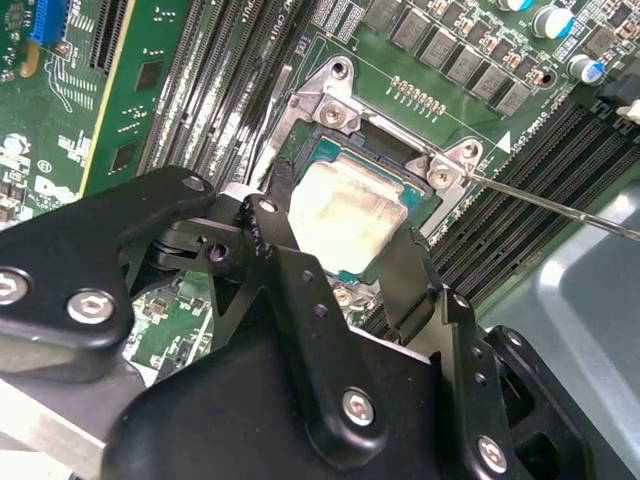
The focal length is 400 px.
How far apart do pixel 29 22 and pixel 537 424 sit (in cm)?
17.3

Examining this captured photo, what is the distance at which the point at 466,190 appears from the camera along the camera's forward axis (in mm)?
154

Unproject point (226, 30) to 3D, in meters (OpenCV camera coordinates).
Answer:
(-0.029, -0.065, 0.124)

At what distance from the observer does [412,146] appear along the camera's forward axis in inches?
5.39

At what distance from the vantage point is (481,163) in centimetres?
14.8

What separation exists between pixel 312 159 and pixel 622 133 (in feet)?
0.337

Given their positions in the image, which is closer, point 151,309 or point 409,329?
point 409,329

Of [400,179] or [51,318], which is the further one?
[400,179]

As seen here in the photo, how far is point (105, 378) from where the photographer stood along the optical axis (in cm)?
6.0

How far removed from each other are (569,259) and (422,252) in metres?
0.078

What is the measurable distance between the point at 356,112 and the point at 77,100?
99 mm

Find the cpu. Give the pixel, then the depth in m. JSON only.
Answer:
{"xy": [346, 201], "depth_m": 0.150}

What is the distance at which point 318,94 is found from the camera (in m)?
0.134

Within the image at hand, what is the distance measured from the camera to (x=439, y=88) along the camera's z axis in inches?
5.23

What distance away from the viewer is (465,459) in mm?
65

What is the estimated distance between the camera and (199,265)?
10.5 centimetres

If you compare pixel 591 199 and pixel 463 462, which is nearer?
pixel 463 462

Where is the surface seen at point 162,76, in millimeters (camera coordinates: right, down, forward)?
(-50, -52, 127)
